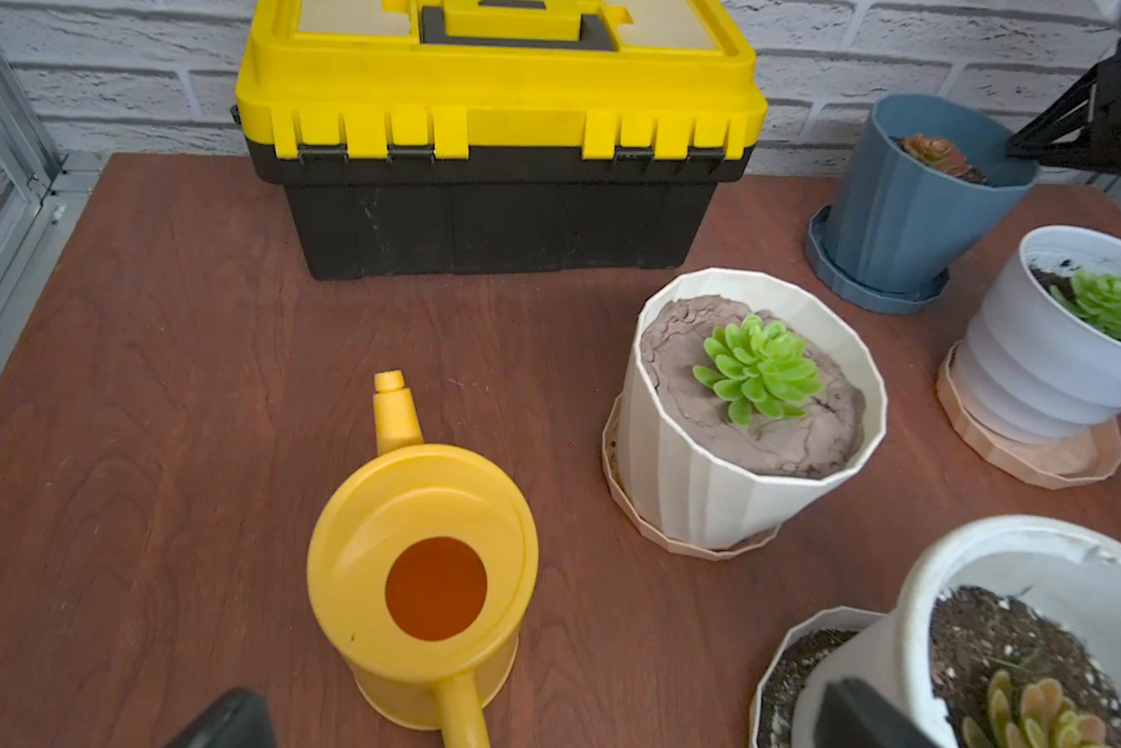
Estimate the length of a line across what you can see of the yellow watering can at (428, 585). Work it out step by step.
Actual size ≈ 8.9 cm
Edge pixels: (307, 560), (527, 607)
Size in pixels = √((527 − 307)² + (607 − 560)²) = 225 px
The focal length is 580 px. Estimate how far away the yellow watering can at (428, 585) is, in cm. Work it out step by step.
Distance from the camera = focal length × actual size ÷ size in pixels = 580 × 8.9 ÷ 225 = 22.9 cm
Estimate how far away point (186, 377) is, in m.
0.416
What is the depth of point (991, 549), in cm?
25.2
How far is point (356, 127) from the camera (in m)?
0.365
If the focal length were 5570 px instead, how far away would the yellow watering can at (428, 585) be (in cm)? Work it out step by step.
Distance from the camera = focal length × actual size ÷ size in pixels = 5570 × 8.9 ÷ 225 = 220.3 cm
